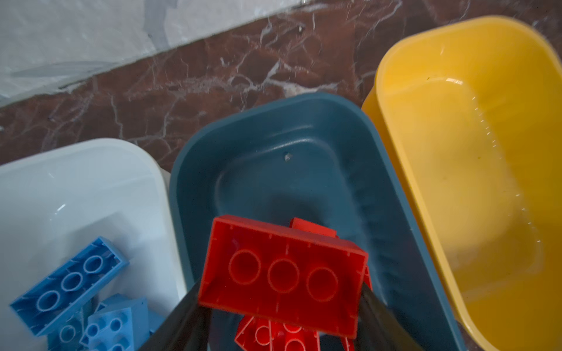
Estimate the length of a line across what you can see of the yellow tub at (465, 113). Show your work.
Actual size ~ 22.7 cm
Edges: (462, 22), (462, 322)
Size in pixels = 322 - 22 = 300 px
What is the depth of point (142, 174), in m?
0.20
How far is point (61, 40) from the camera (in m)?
0.21
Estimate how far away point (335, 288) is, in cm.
7.3
